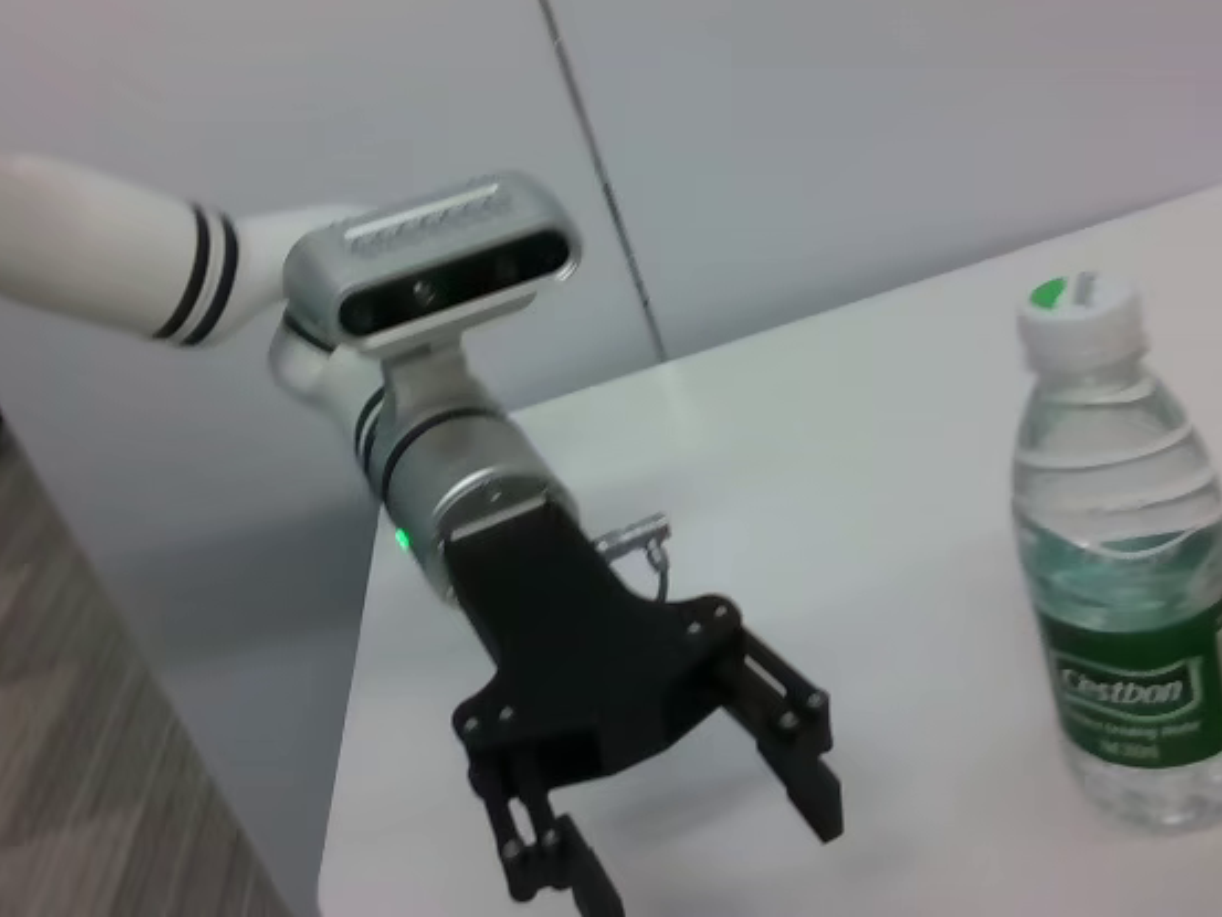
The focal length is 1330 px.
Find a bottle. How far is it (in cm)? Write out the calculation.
Location: (1121, 586)
Endpoints: (1066, 276), (1188, 828)
Size in the image = sqrt((1188 - 1066)^2 + (828 - 276)^2) = 565 px
Real size ≈ 17.9 cm
Distance = focal length * real size / size in the image = 1330 * 17.9 / 565 = 42.1 cm
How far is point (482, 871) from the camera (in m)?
0.496
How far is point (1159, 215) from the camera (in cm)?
82.7
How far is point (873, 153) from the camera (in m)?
0.819
